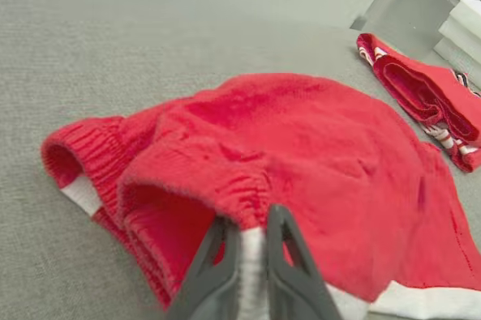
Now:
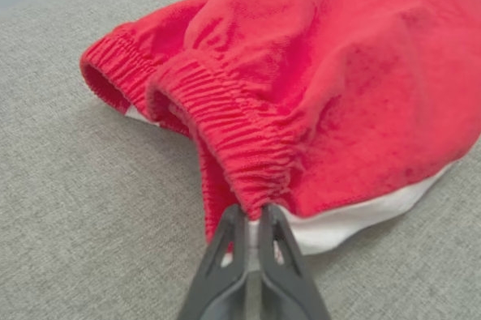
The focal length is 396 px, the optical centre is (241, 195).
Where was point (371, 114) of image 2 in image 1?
hidden
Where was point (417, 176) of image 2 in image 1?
out of view
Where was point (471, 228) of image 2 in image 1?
out of view
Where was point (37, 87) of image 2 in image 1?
out of view
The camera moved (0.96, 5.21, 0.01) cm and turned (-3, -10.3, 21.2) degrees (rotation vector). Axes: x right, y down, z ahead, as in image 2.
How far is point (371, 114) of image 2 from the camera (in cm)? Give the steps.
Same point in image 1: hidden, so can't triangulate
Depth ≈ 14.6 cm
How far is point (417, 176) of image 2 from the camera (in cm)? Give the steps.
Same point in image 1: out of view, so can't triangulate
Depth ≈ 14.8 cm
